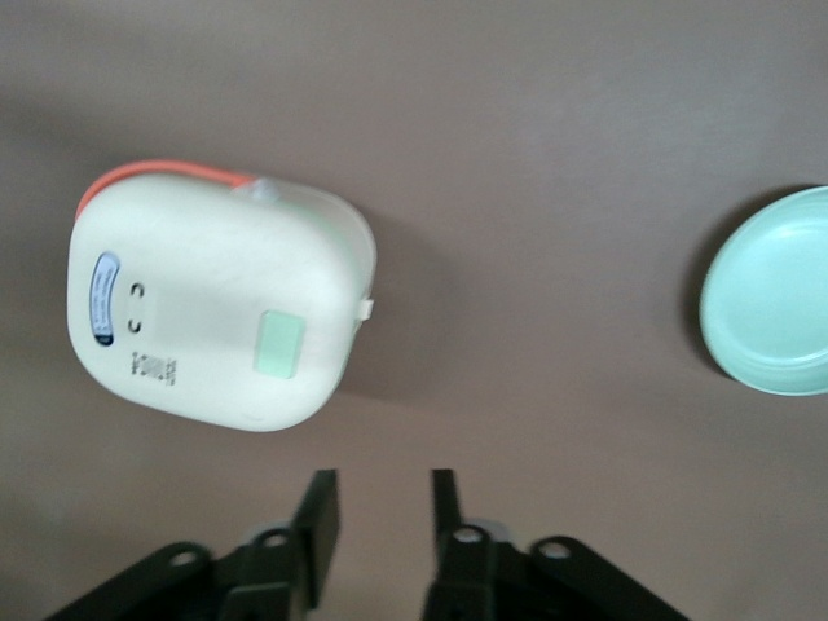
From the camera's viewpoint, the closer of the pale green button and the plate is the pale green button.
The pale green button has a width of 2.6 centimeters.
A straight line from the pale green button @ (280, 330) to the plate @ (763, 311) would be 44.4 centimeters long.
